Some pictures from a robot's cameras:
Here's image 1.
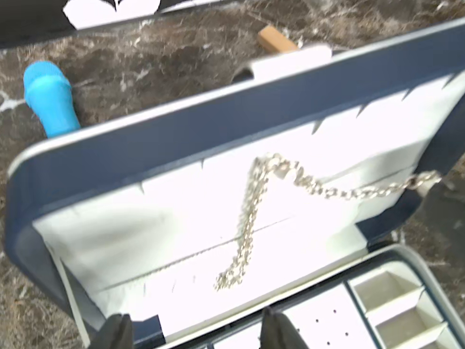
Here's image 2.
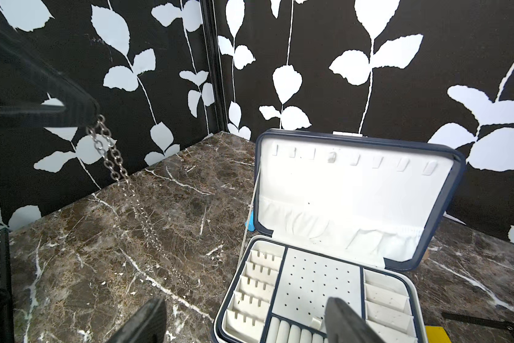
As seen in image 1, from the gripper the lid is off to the left.
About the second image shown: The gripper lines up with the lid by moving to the right.
